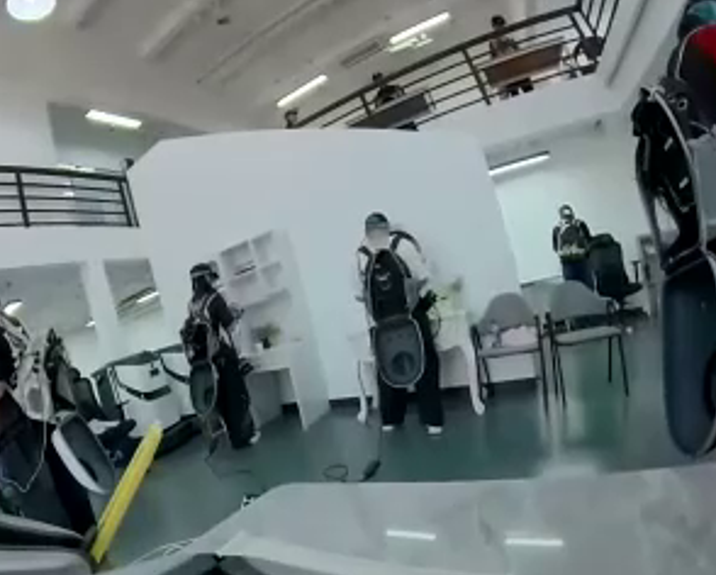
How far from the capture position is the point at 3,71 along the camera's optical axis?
3042mm

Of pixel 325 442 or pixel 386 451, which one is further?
pixel 325 442

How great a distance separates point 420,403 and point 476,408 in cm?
45.0

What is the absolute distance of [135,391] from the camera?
2898mm

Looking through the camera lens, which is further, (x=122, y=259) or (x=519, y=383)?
(x=122, y=259)

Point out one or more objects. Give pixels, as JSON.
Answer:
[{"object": "knife", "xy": [127, 495]}]

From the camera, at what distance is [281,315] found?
3546 mm

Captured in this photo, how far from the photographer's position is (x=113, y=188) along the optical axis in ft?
13.440

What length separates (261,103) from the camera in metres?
6.154

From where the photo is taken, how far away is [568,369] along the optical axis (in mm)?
2978

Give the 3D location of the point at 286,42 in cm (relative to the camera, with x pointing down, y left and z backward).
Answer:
(-410.2, 91.3, -581.4)

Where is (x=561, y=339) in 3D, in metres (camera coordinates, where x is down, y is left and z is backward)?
(0.318, -1.484, -2.702)

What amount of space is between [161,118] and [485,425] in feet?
18.648

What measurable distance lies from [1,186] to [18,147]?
621mm

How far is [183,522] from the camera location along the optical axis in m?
1.642

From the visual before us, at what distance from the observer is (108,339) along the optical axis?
3355mm

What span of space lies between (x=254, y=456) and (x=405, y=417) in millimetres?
1235

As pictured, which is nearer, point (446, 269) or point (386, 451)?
point (386, 451)
